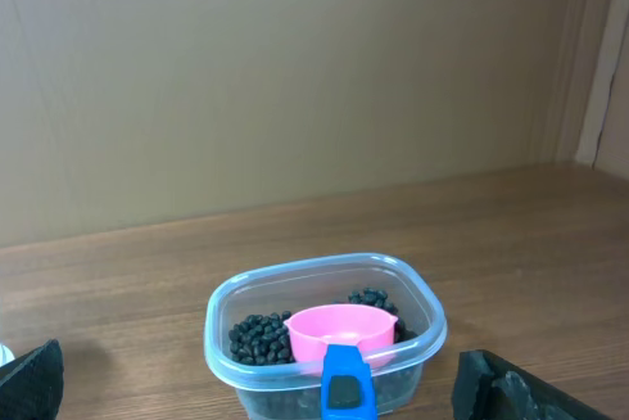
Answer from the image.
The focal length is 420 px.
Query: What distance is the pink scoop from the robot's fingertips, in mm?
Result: 229 mm
